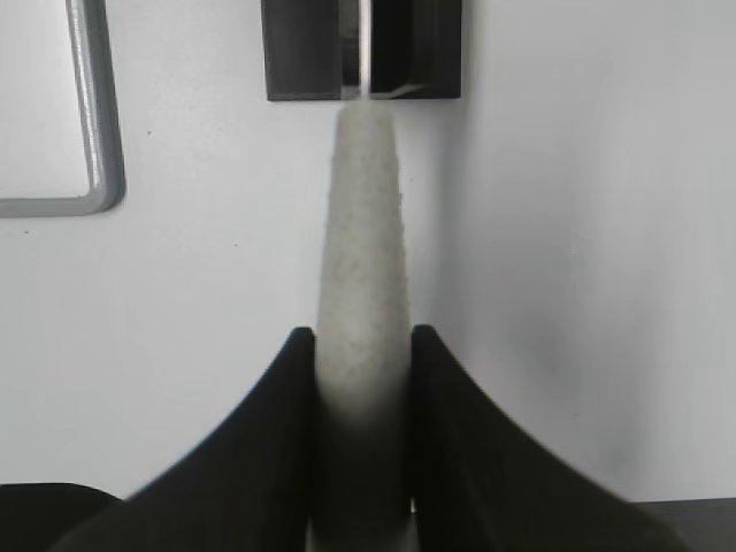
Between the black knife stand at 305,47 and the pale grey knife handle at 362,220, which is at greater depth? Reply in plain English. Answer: Of the black knife stand at 305,47 and the pale grey knife handle at 362,220, the one with the larger depth is the black knife stand.
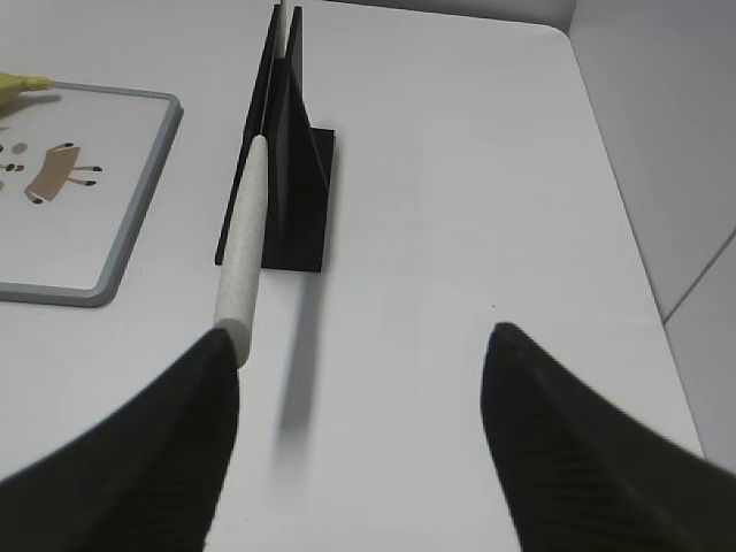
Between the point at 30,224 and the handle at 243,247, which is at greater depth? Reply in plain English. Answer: Of the point at 30,224 and the handle at 243,247, the one with the larger depth is the point at 30,224.
